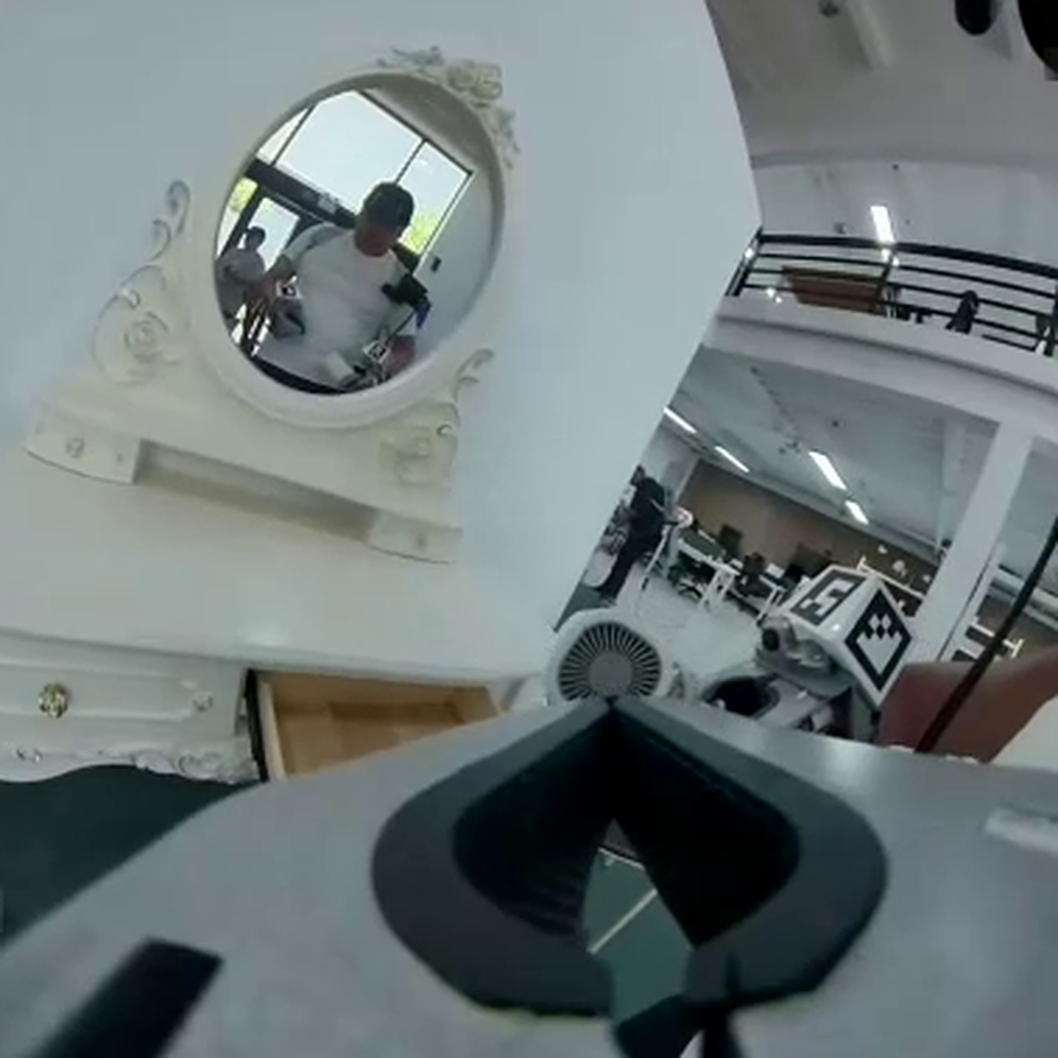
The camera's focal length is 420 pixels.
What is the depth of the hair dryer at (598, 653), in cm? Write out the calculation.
Actual size ≈ 6.5 cm
Endpoints: (551, 657), (663, 649)
Size in pixels = √((663 - 551)² + (657 - 649)²) = 112 px
Distance = focal length × actual size / size in pixels = 420 × 6.5 / 112 = 24.4 cm
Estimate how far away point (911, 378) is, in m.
2.490
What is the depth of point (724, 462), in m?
5.588
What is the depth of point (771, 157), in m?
3.332
